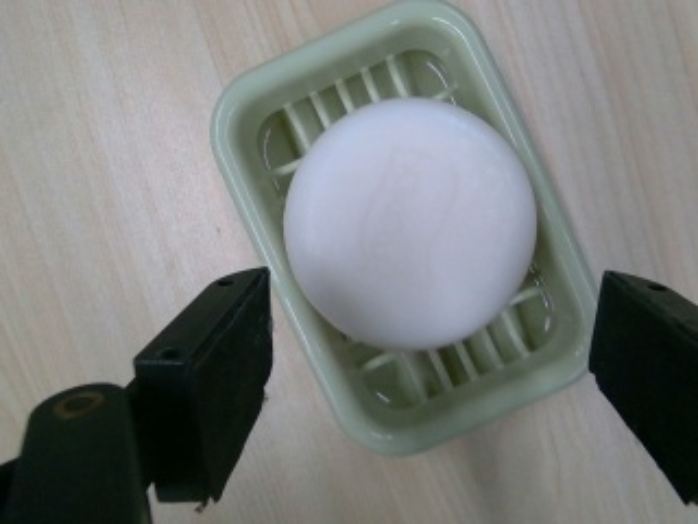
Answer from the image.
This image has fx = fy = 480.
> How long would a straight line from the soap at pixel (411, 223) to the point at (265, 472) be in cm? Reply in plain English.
A straight line from the soap at pixel (411, 223) to the point at (265, 472) would be 11.6 cm long.
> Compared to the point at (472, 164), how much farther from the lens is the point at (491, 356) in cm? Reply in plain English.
Compared with the point at (472, 164), the point at (491, 356) is farther from the lens by 3.7 cm.
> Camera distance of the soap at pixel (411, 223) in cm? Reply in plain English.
The estimated depth of the soap at pixel (411, 223) from the camera is 11.4 cm.
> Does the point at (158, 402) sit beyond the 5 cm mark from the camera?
Yes
